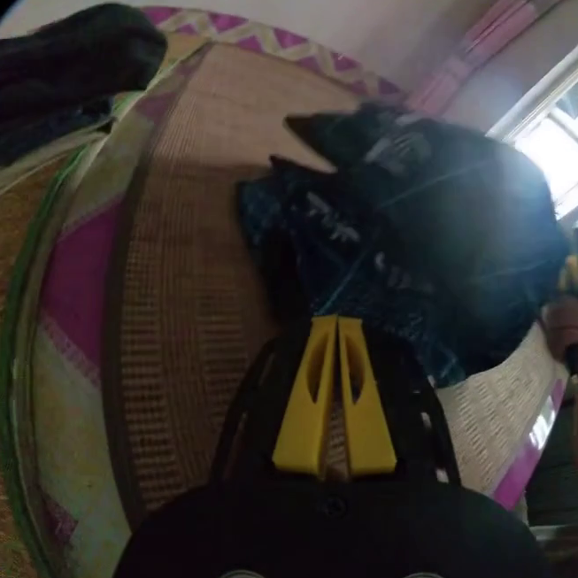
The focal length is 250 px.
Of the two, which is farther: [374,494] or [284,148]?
[284,148]

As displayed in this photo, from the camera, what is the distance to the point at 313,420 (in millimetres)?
69

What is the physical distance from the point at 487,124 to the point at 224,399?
176.5 centimetres

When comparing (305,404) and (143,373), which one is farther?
(143,373)

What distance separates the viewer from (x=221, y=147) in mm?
320

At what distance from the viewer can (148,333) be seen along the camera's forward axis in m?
0.166

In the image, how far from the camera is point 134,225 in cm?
20.7

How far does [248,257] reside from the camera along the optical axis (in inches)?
9.19

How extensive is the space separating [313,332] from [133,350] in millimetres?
131

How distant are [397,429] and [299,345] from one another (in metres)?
0.051

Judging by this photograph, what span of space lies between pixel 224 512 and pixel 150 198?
0.263 metres

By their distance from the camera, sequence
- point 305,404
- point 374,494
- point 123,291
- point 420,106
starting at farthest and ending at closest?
1. point 420,106
2. point 123,291
3. point 305,404
4. point 374,494

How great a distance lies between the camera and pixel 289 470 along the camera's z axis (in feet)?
0.187

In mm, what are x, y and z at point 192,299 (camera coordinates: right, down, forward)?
(-76, 7, 192)

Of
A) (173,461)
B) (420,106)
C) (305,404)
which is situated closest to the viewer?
(305,404)

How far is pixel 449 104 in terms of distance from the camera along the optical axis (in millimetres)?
1127

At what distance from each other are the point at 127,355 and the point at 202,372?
0.055 metres

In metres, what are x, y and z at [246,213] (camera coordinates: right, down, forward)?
(-0.043, -0.074, 0.245)

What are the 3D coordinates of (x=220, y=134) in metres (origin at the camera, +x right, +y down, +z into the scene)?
(-0.111, -0.230, 0.339)

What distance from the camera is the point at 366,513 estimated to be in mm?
37

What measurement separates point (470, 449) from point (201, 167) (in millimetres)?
467

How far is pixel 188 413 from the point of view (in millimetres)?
147
